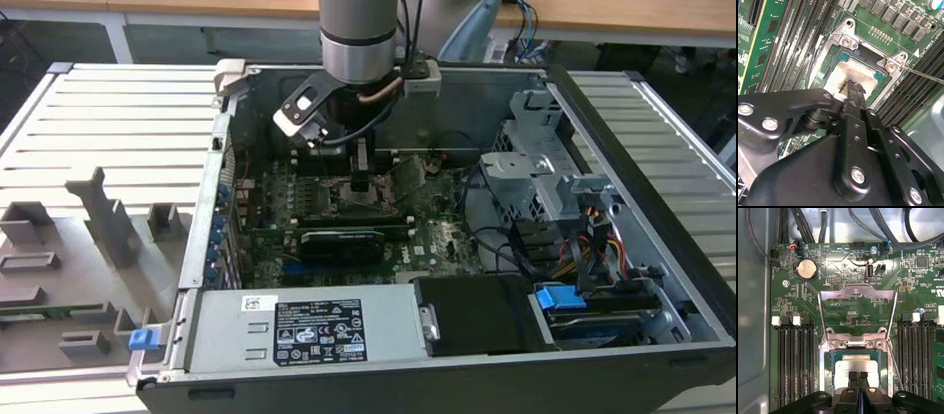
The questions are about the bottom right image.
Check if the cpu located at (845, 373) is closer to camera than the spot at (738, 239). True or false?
False.
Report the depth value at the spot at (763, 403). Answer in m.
0.173 m.
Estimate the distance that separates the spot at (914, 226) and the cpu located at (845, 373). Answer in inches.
7.2 in.
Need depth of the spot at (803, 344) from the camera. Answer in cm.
17.6 cm.
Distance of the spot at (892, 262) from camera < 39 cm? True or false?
True.
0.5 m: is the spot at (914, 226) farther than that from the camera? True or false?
False.
